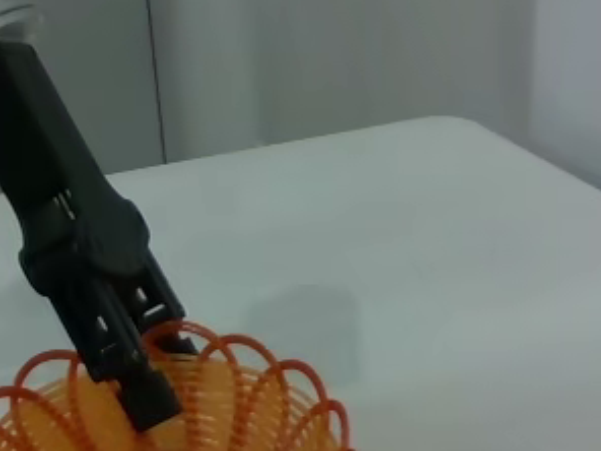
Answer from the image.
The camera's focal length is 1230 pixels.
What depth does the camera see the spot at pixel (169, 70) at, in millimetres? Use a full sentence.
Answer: Measured from the camera, the spot at pixel (169, 70) is 1942 millimetres away.
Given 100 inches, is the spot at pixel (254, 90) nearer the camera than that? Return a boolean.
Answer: true
